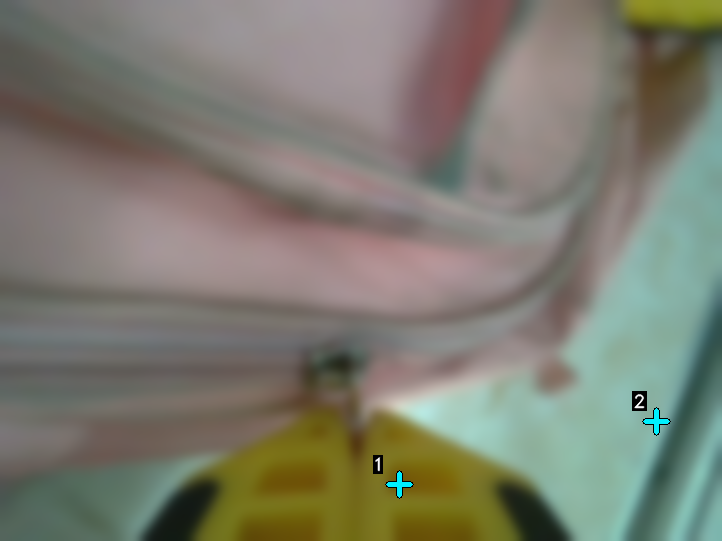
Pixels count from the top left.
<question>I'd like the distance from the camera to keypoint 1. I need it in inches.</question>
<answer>2.9</answer>
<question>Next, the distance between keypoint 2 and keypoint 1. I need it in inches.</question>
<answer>7.8</answer>
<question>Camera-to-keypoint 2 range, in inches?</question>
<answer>8.3</answer>
